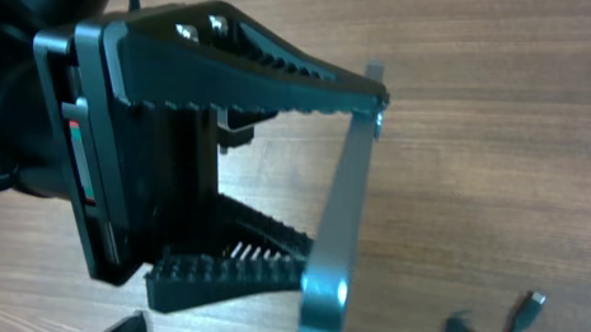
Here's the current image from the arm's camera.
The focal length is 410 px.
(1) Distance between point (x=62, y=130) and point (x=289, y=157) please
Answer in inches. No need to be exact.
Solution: Straight line: 12 in.
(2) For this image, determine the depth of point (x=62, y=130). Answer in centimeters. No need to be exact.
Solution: I'd estimate 13 cm.
